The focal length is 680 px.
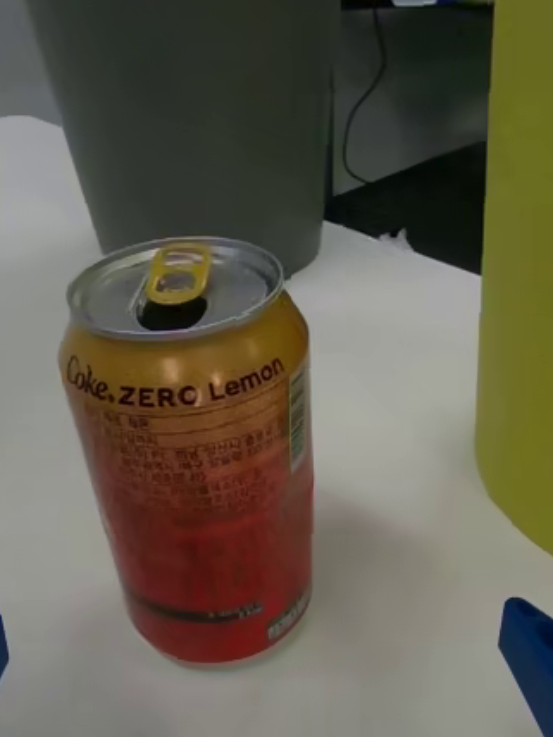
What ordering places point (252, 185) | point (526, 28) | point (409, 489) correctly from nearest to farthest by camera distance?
point (526, 28) < point (409, 489) < point (252, 185)

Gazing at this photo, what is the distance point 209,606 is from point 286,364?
0.267 ft

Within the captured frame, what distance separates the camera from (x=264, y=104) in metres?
0.39

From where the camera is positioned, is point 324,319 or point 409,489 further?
point 324,319

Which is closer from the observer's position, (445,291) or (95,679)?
(95,679)

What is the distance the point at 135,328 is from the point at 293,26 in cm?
27.8

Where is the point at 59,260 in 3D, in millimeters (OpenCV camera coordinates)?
(-165, -81, 518)

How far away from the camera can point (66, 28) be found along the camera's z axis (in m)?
0.38

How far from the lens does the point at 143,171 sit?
41.1 cm

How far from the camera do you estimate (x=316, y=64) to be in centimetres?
40.1

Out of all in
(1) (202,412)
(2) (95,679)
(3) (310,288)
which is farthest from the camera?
(3) (310,288)

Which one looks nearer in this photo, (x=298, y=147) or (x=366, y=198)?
(x=298, y=147)

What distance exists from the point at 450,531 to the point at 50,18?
341mm

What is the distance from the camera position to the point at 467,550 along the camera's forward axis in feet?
0.85

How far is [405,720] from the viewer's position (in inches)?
7.91

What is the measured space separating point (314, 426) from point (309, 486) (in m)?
0.12

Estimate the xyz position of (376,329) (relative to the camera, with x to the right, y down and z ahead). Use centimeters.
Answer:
(5.9, -2.2, 40.5)

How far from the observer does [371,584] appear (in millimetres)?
247

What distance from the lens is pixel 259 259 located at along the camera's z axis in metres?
0.18

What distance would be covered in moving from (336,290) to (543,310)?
23.9 cm

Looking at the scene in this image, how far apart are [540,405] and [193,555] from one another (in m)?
0.13

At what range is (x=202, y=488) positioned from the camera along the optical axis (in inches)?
6.63

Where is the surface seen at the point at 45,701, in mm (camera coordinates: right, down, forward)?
(-75, 108, 208)
